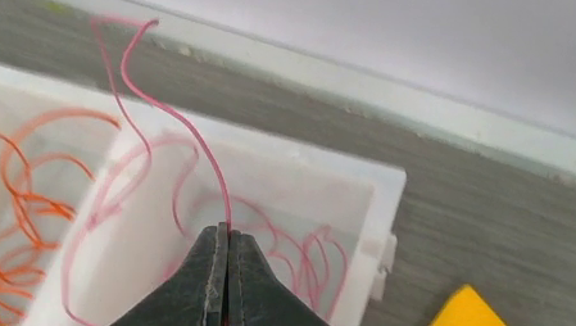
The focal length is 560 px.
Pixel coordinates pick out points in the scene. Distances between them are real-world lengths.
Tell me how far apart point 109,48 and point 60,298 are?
210mm

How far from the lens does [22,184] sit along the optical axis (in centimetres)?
33.1

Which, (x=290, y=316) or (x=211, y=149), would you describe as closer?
(x=290, y=316)

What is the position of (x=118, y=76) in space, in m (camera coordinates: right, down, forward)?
(-0.116, -0.059, 0.370)

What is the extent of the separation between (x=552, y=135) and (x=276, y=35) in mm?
175

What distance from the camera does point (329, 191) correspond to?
0.825ft

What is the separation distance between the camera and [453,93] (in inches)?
13.26

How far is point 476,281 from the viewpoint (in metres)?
0.28

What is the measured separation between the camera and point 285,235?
0.30m

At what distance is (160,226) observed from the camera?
0.914ft

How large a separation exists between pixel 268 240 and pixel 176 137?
0.262 feet

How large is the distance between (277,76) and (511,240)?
17.1 cm

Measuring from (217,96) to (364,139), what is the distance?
0.317ft

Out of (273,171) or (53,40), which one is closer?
(273,171)

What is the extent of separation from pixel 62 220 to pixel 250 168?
13.5 centimetres

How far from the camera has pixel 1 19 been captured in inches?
16.08

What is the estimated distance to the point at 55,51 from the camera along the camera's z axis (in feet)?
1.27

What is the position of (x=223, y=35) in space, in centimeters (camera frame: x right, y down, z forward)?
(-4.6, -8.9, 38.9)

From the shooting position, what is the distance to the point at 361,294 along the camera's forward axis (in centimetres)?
21.1

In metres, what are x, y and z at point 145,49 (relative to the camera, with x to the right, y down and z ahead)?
(-0.098, -0.078, 0.376)

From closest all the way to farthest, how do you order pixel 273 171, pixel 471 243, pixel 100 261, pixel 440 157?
1. pixel 100 261
2. pixel 273 171
3. pixel 471 243
4. pixel 440 157

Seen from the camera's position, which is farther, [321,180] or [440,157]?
[440,157]

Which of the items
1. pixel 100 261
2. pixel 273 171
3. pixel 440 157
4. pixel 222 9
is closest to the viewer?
pixel 100 261
